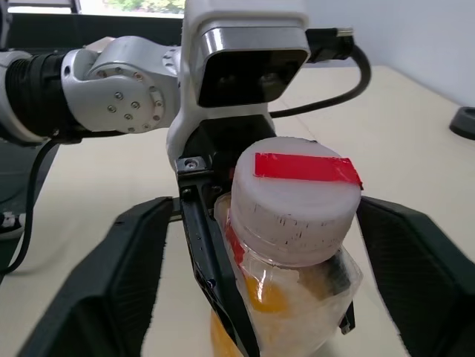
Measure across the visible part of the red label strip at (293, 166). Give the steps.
Physical size ≈ 3.4 cm
Opposite edges: (255, 162), (357, 173)
Apparent size = sqrt((357 - 255)^2 + (173 - 162)^2) = 103 px
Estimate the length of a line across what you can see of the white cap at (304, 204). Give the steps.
Physical size ≈ 3.9 cm
Opposite edges: (232, 187), (353, 217)
Apparent size = sqrt((353 - 232)^2 + (217 - 187)^2) = 125 px
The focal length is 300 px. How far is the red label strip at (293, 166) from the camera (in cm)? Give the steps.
Depth = focal length * physical size / apparent size = 300 * 3.4 / 103 = 9.9 cm
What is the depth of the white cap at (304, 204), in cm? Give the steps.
Depth = focal length * physical size / apparent size = 300 * 3.9 / 125 = 9.4 cm
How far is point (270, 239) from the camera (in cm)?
9.1
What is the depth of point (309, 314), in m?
0.10
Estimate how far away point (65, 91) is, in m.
0.20
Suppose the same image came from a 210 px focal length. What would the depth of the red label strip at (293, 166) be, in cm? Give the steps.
Depth = focal length * physical size / apparent size = 210 * 3.4 / 103 = 6.9 cm
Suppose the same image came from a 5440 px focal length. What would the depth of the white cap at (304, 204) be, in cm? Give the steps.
Depth = focal length * physical size / apparent size = 5440 * 3.9 / 125 = 169.7 cm
